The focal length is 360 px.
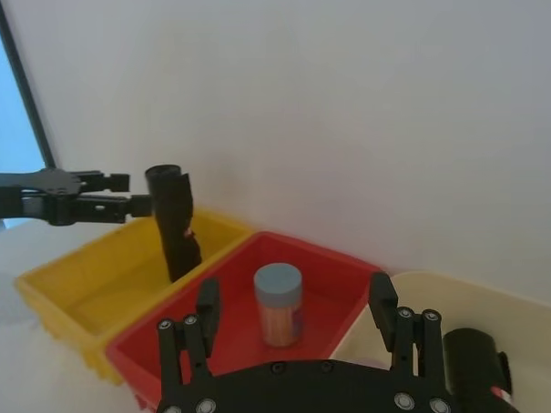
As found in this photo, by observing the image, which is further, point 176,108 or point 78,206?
point 176,108

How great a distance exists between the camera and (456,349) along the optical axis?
344mm

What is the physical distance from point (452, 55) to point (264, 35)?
201 mm

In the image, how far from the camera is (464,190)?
1.104 ft

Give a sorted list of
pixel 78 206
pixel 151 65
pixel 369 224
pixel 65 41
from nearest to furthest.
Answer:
pixel 78 206
pixel 369 224
pixel 151 65
pixel 65 41

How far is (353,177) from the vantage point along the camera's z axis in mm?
407

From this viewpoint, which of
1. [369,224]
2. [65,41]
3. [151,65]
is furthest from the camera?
[65,41]

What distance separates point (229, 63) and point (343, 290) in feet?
1.025

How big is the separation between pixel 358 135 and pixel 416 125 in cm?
6.2

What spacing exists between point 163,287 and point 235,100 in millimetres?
267

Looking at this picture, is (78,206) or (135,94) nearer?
(78,206)

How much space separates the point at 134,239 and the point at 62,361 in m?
0.174

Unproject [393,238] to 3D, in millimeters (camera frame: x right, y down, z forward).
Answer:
(135, 37, 407)

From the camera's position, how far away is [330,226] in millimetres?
459

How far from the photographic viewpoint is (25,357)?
397 millimetres

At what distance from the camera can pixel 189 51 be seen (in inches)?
18.44

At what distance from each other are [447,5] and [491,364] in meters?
0.315

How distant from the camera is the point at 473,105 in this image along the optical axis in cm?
30.4

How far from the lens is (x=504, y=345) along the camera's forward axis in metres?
0.351

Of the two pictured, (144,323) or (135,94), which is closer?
(144,323)

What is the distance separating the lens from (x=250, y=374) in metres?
0.110

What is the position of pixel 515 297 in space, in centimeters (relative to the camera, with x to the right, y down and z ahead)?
(23.0, 8.7, 33.7)

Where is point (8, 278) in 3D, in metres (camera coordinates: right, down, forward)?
(-0.388, 0.105, 0.519)
